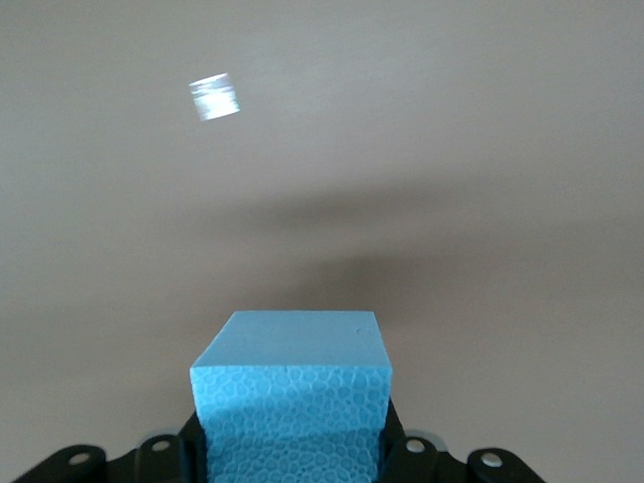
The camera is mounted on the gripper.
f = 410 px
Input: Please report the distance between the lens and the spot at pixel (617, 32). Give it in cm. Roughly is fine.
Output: 28 centimeters
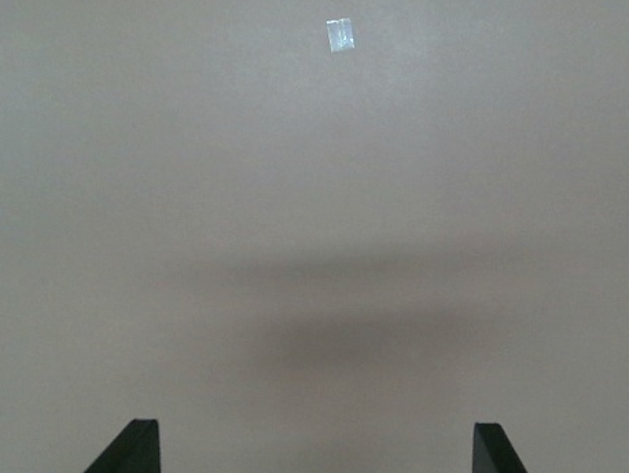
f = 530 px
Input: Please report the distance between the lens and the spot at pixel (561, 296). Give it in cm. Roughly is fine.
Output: 56 centimeters
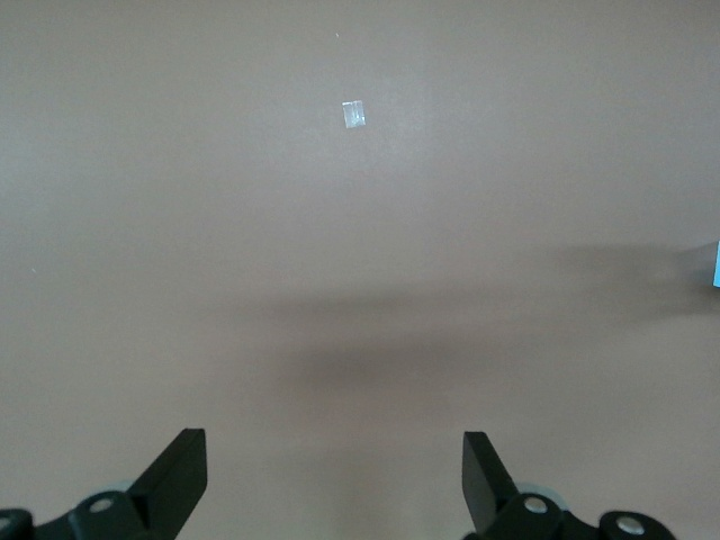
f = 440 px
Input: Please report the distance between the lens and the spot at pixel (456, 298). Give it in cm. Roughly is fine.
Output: 57 centimeters
